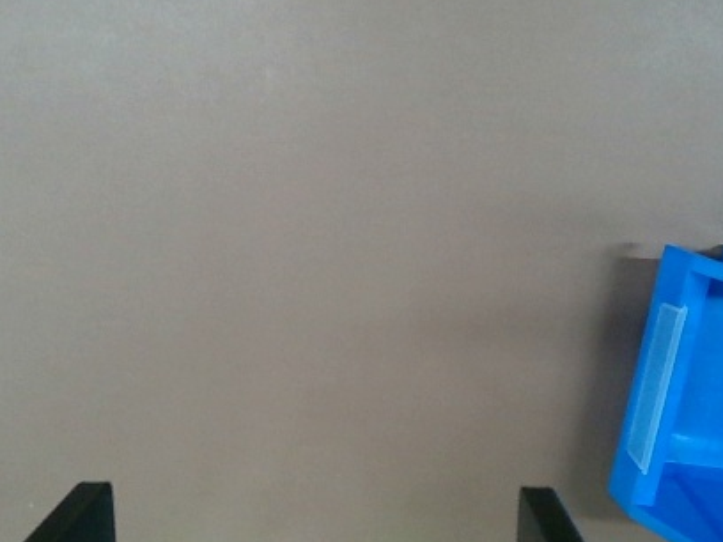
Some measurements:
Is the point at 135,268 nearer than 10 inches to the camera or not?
No

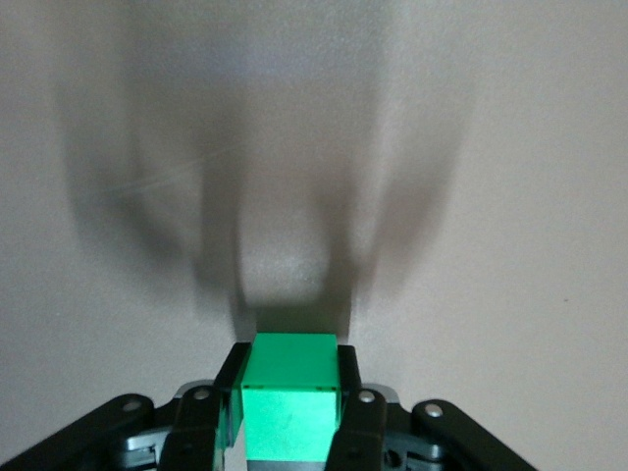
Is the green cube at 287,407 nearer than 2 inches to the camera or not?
No

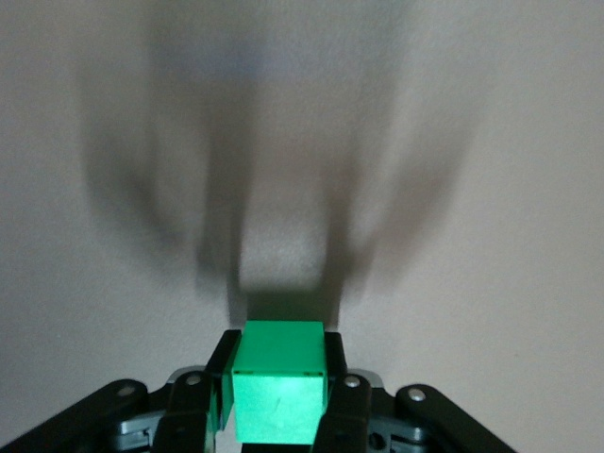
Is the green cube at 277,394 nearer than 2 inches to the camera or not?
No

